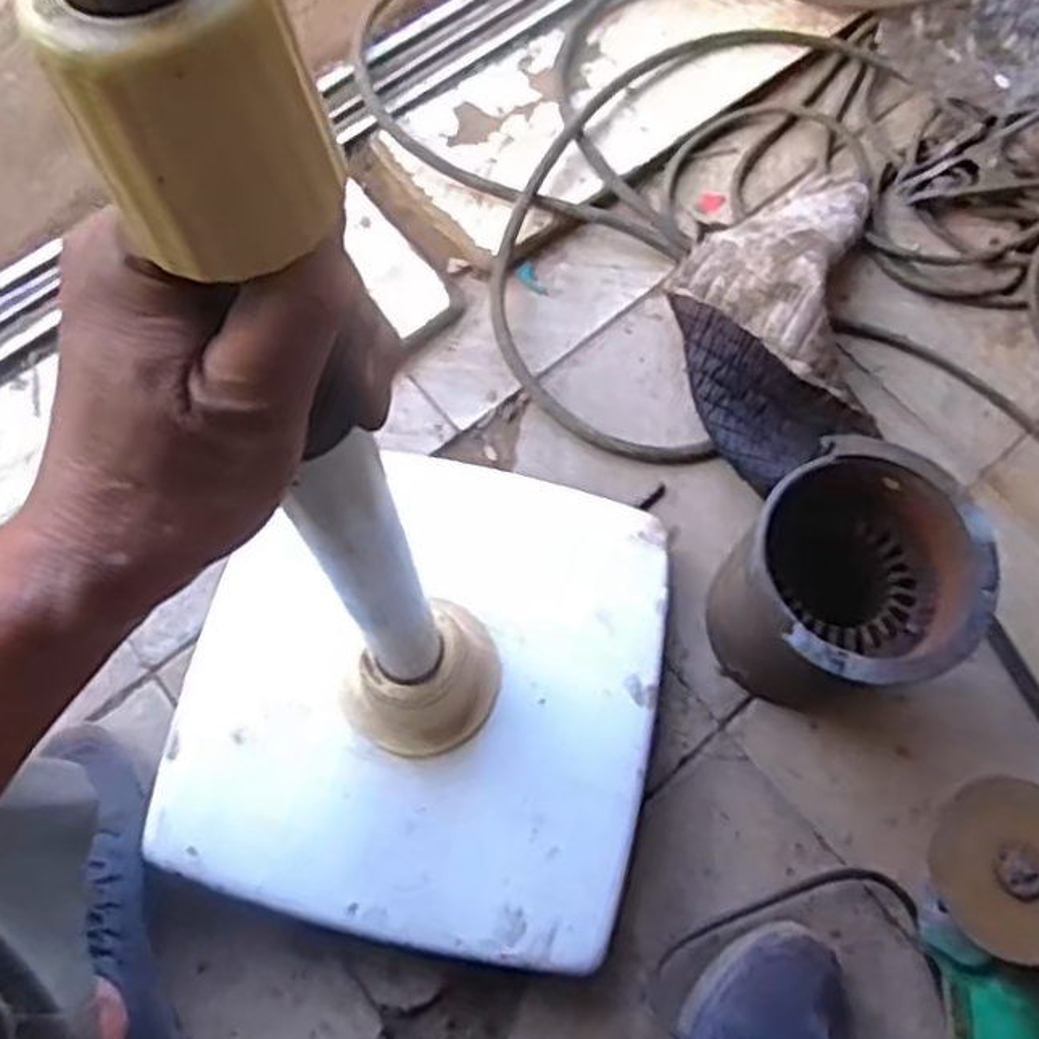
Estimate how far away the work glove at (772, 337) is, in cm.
80.5
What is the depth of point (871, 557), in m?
0.588
